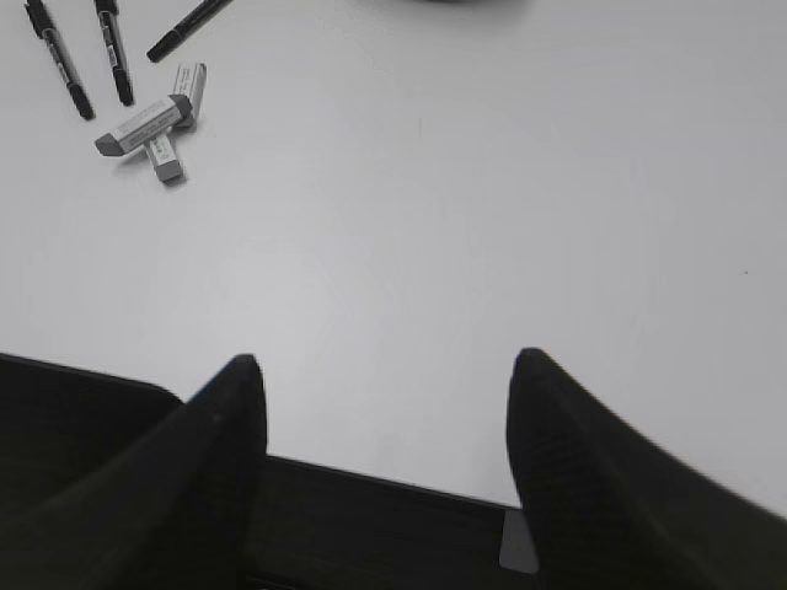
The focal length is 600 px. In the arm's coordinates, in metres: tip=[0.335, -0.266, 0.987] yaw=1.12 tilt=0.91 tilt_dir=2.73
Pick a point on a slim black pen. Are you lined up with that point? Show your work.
Slim black pen: pixel (192, 23)
Going straight down, the gripper lands at: (404, 515)
Offset right in the image ≈ -0.151 m
Offset up in the image ≈ 0.350 m
Image right, in the arm's axes = (cos(yaw), sin(yaw)) = (cos(1.12), sin(1.12)) = (0.436, 0.900)
Image up, in the arm's axes = (-sin(yaw), cos(yaw)) = (-0.900, 0.436)
Move = offset right · image right + offset up · image up = -0.151 · (0.436, 0.900) + 0.350 · (-0.900, 0.436) = (-0.381, 0.017) m
Target = tip + move = (0.335, -0.266) + (-0.381, 0.017) = (-0.046, -0.249) m
Distance to move = √((-0.381)² + 0.017²) = 0.381 m
Lined up (within 0.02 m)? 0.381 ≥ 0.02, so no
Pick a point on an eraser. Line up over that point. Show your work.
Eraser: pixel (167, 111)
Going straight down, the gripper lands at: (404, 515)
Offset right in the image ≈ -0.148 m
Offset up in the image ≈ 0.248 m
Image right, in the arm's axes = (cos(yaw), sin(yaw)) = (cos(1.12), sin(1.12)) = (0.436, 0.900)
Image up, in the arm's axes = (-sin(yaw), cos(yaw)) = (-0.900, 0.436)
Move = offset right · image right + offset up · image up = -0.148 · (0.436, 0.900) + 0.248 · (-0.900, 0.436) = (-0.288, -0.025) m
Target = tip + move = (0.335, -0.266) + (-0.288, -0.025) = (0.047, -0.291) m
Distance to move = √((-0.288)² + (-0.025)²) = 0.289 m
Lined up already (within 0.02 m)? 0.289 ≥ 0.02, so no
